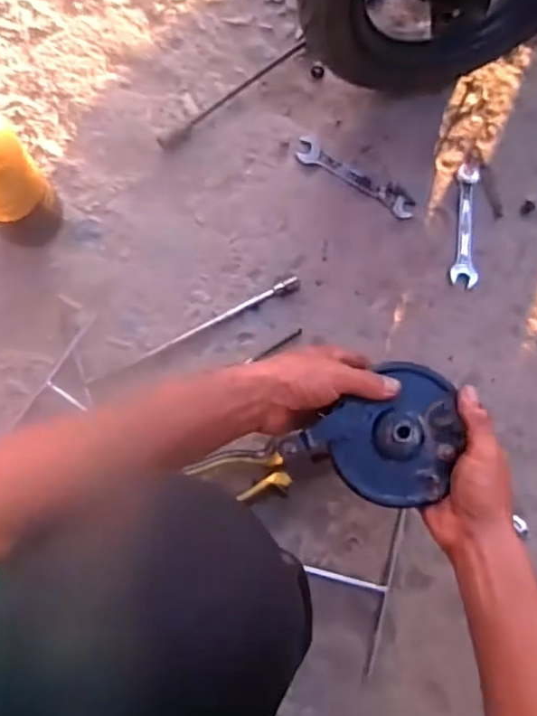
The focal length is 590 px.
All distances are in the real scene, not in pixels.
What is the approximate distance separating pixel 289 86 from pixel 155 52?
17.0cm

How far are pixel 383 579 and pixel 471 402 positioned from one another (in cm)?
26.1

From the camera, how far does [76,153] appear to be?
712 millimetres

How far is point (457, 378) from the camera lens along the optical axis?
68.9 centimetres

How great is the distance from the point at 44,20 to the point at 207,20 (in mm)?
201

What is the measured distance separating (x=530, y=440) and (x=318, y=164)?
1.346ft

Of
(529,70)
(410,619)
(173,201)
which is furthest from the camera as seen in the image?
(529,70)

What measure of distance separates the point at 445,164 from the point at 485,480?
441 mm

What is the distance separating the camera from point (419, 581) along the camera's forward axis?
642 mm

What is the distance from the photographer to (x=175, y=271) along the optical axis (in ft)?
2.245

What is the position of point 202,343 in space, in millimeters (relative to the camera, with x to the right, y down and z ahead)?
(-74, -17, 672)

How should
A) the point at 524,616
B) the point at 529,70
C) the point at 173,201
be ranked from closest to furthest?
the point at 524,616, the point at 173,201, the point at 529,70

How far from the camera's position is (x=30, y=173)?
572 millimetres

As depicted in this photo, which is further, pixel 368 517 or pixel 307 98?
pixel 307 98

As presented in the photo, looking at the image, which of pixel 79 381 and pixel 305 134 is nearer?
pixel 79 381

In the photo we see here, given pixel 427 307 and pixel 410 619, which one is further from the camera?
pixel 427 307

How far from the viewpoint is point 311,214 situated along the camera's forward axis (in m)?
0.705

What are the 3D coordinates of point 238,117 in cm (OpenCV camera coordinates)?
(-3.7, -29.4, 72.8)

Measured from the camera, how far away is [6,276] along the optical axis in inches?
26.51

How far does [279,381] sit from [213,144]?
37.4 centimetres

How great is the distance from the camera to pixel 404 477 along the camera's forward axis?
1.680 ft

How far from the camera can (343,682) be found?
2.051ft

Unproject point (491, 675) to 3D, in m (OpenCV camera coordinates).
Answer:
(0.160, 0.228, 0.418)
